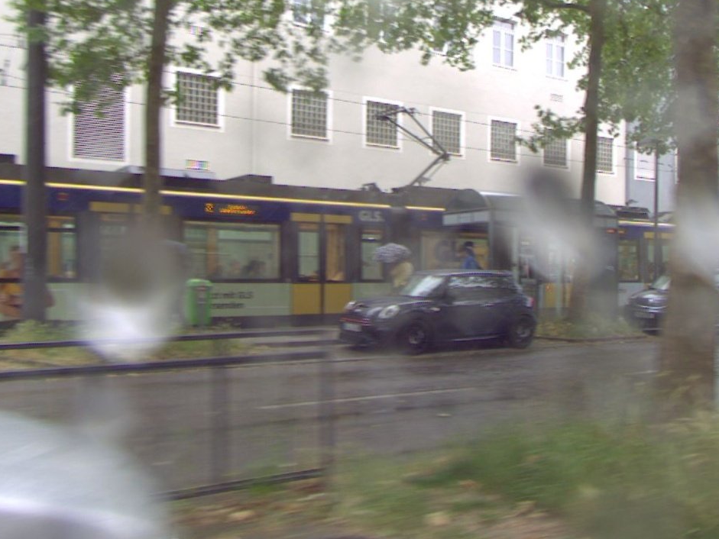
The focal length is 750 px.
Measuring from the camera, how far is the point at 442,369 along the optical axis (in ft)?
34.3

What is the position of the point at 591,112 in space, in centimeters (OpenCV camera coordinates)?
(476, -311, 1566)

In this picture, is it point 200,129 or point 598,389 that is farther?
point 200,129

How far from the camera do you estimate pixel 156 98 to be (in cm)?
1088

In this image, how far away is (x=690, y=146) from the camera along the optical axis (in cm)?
504

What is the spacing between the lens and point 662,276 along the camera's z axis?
201 inches

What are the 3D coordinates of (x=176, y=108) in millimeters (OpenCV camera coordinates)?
(-5625, -4775, 22912)

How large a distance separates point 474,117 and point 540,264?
1328 centimetres

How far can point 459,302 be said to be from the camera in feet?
43.7

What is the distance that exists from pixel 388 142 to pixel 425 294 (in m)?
14.9

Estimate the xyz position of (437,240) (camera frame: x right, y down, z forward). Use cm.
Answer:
(190, -69, 1836)

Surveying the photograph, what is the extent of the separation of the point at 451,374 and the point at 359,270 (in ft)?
23.7

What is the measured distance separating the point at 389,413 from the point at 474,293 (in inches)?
128

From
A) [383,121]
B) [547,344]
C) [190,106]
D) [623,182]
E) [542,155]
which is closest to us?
[547,344]

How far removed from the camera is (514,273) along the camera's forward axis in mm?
18042

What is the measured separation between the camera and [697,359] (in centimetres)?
493

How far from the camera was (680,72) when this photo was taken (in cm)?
520

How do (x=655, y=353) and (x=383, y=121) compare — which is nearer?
(x=655, y=353)

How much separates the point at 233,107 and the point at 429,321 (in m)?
13.3

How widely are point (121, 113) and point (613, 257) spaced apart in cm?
1416

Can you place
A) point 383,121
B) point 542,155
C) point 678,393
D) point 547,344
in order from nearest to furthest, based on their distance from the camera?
point 678,393
point 547,344
point 383,121
point 542,155

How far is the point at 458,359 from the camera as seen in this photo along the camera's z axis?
37.4 feet

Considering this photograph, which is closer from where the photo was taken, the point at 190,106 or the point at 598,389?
the point at 598,389
